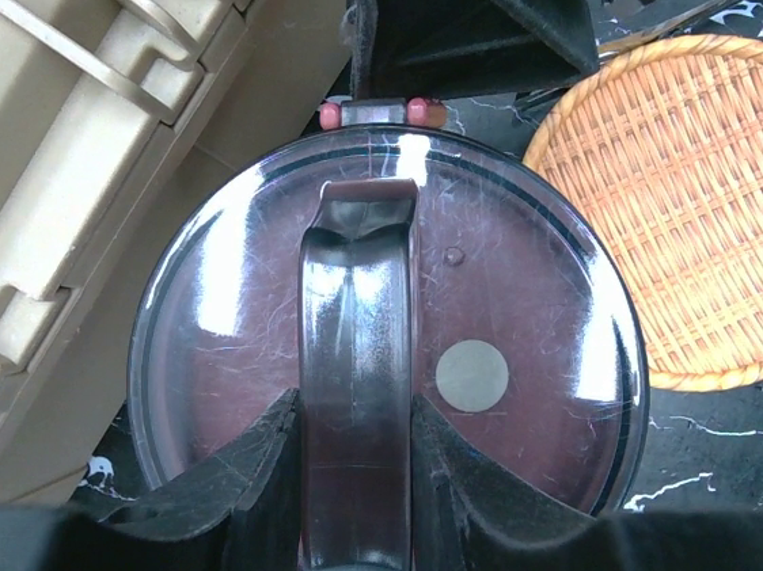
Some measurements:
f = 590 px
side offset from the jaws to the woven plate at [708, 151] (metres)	0.180 to the right
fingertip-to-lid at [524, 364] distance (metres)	0.049
